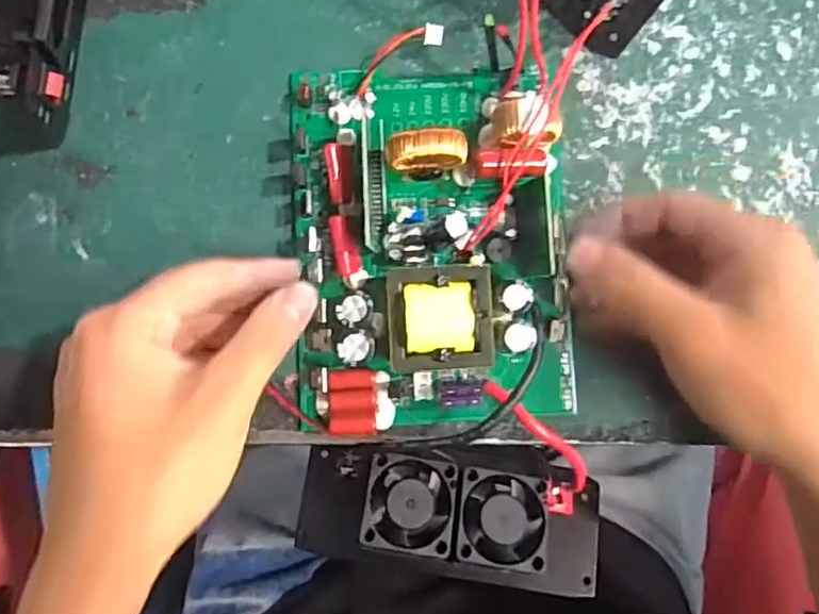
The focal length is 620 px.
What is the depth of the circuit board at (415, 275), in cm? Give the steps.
Endpoints: (427, 75), (427, 430)
Physical span ≈ 16.2 cm
Apparent span = 430 - 75 = 355 px
Distance = focal length · physical span / apparent span = 620 · 16.2 / 355 = 28.3 cm
